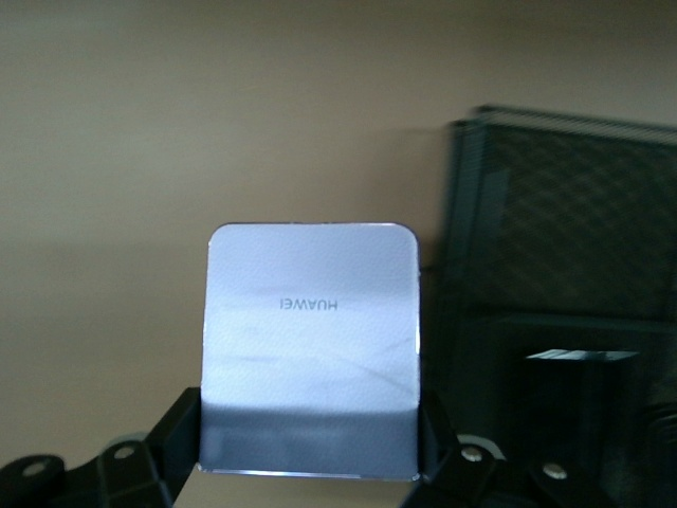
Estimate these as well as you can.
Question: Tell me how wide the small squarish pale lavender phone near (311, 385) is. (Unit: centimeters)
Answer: roughly 7.8 cm

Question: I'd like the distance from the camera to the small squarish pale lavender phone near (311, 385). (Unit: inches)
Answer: roughly 5.6 in

